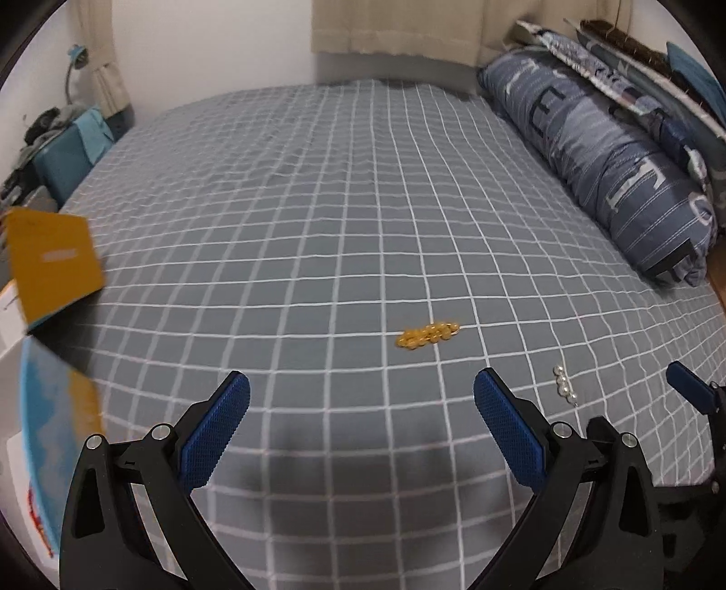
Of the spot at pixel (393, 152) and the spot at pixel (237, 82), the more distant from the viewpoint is the spot at pixel (237, 82).
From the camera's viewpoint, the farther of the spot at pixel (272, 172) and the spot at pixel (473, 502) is the spot at pixel (272, 172).
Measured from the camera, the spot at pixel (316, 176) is 18 inches away.
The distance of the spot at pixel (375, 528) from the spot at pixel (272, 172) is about 21 inches.
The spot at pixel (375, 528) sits 6 inches from the camera.
